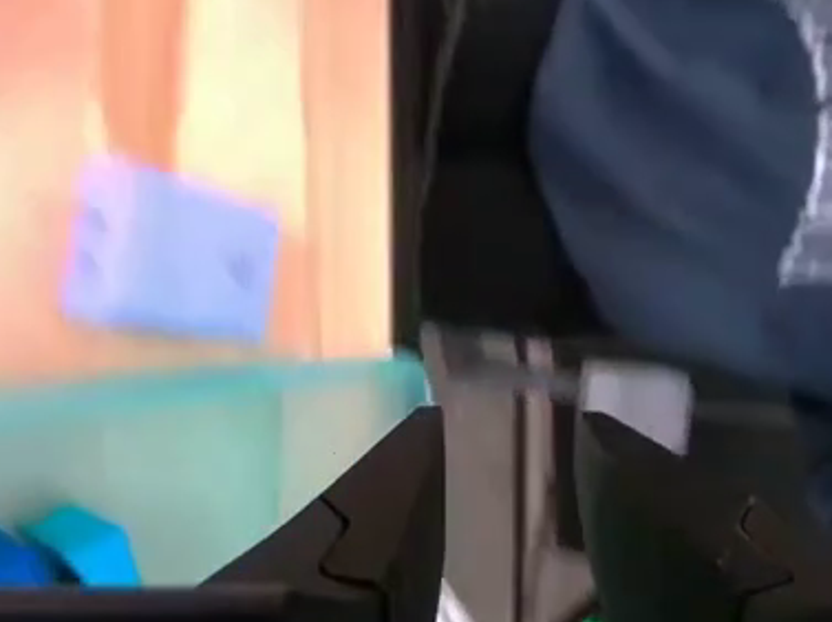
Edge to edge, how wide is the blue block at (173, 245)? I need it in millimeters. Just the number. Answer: 47
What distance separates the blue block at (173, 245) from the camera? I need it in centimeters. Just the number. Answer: 21.5
